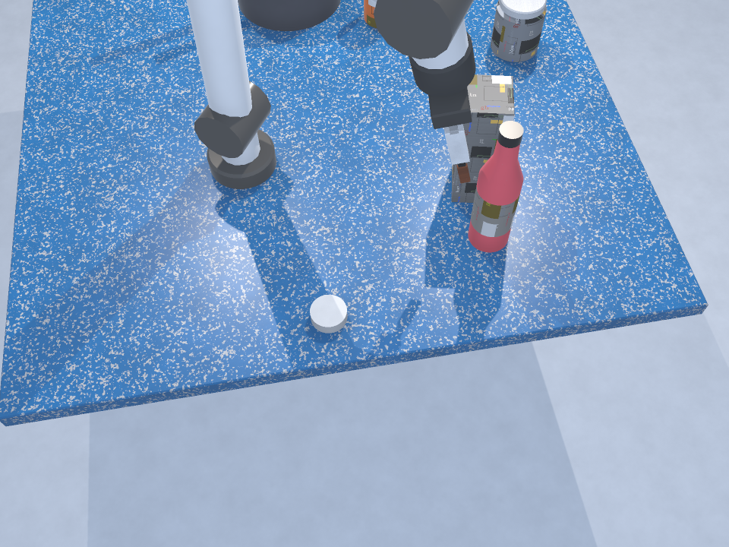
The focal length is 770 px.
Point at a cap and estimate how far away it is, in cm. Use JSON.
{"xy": [328, 314], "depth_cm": 106.2}
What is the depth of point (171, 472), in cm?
173.9
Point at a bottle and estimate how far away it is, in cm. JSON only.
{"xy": [497, 191], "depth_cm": 101.5}
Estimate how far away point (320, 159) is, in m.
1.23
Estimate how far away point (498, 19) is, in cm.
128.7
